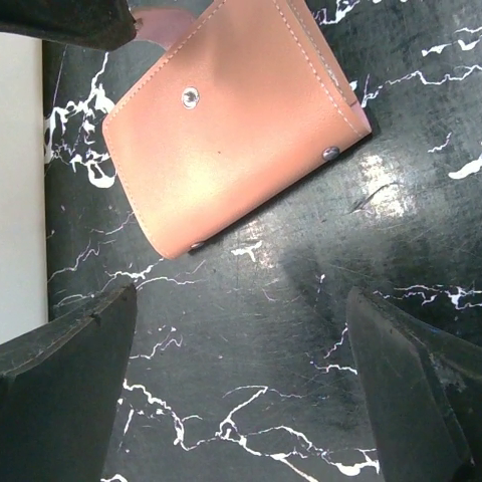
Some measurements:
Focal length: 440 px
How far is the card holder located at (240, 112) from the end of the gripper fingers?
Options: 3.8 cm | 7.2 cm
7.2 cm
